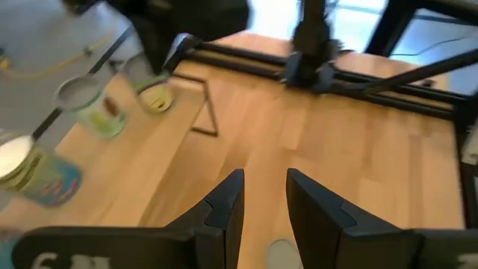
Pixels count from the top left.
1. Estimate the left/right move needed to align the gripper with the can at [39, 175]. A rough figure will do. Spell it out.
Left twenty-six centimetres.
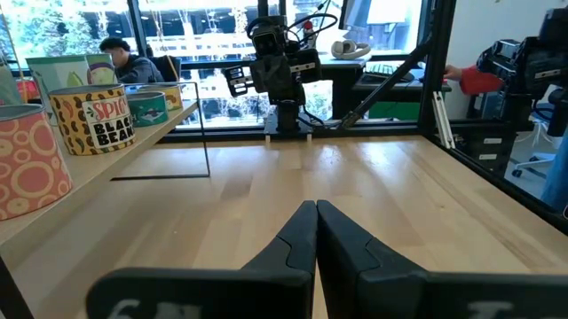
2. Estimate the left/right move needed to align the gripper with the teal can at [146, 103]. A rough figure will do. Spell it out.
Left eighteen centimetres.
